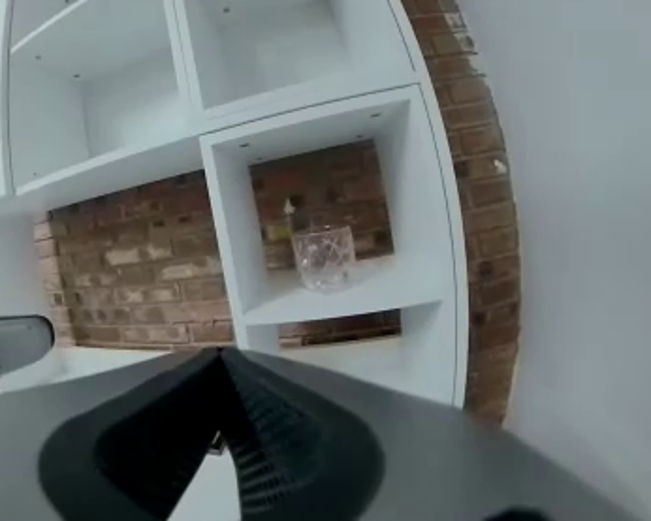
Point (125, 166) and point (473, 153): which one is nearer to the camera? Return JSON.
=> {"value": "point (125, 166)"}
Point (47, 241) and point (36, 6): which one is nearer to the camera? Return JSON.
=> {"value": "point (36, 6)"}
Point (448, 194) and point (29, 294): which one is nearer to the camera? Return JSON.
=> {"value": "point (448, 194)"}
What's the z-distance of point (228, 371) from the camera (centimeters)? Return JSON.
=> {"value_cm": 10.6}
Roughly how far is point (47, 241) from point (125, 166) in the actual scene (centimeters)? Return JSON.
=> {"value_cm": 63.8}
